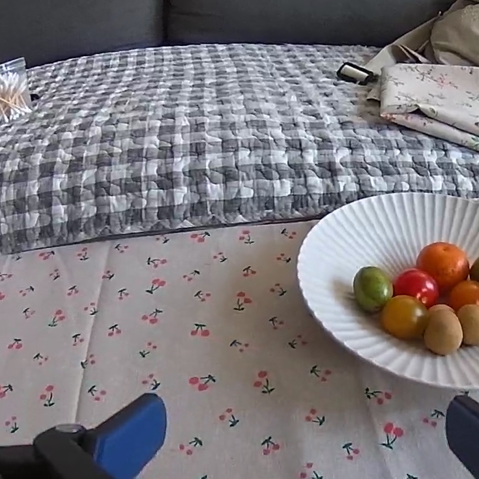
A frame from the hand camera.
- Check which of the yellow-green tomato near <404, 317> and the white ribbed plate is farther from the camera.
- The white ribbed plate.
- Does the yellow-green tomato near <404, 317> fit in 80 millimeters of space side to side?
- Yes.
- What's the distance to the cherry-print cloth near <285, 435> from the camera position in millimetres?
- 291 millimeters.
